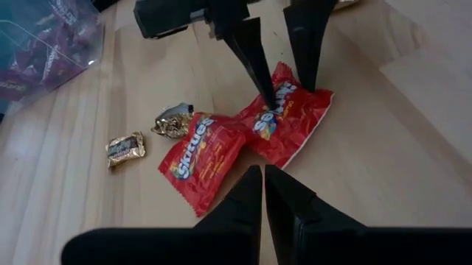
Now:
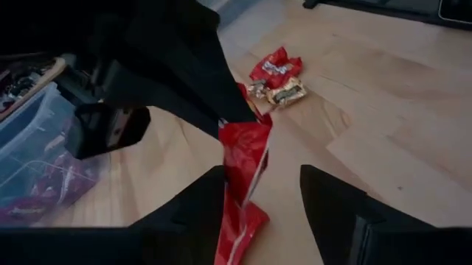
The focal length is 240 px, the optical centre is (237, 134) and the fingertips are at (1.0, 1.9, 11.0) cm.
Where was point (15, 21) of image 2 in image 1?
out of view
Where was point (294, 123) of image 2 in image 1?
[342, 34]
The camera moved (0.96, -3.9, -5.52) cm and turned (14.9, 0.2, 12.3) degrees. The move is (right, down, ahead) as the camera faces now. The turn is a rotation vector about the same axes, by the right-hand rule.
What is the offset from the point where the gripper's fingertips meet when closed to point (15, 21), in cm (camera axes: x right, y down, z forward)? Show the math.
In image 1: out of view, so can't triangulate
Depth by eye ~ 10.2 cm
Right of the camera ~ -9.6 cm
Down from the camera ~ -4.9 cm
From the fingertips = (right, down, depth) - fingertips = (-9.6, -4.9, 10.2) - (1.0, 1.9, 11.0) = (-10.6, -6.8, -0.8) cm
Would closing now pinch that exact spot? no
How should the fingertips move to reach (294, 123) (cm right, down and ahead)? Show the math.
In image 1: (342, 34)
Lens distortion: small
Without the rotation = (342, 34) rotated by (-14.9, -0.2, -12.3) degrees = (317, 83)
Shift in y = 83 - 123 = -40 px
Pixels from centre = 83 - 134 = -51 px
Depth = (focal length * move down - pixels from centre * move ahead) / shift = (240 * (-3.9) - (-51) * (-5.52)) / (-40) = (-936 - 281.52) / (-40) = -1217.52 / (-40) = 30.4 cm
Right of the camera = (x - centre x) * depth / focal length = (294 - 237) * 30.4 / 240 = 7.2 cm
Down from the camera = (y - centre y) * depth / focal length = (123 - 134) * 30.4 / 240 = -1.4 cm
From the fingertips = (right, down, depth) - fingertips = (7.2, -1.4, 30.4) - (1.0, 1.9, 11.0) = (6.2, -3.3, 19.4) cm
Would closing now pinch that exact spot? no
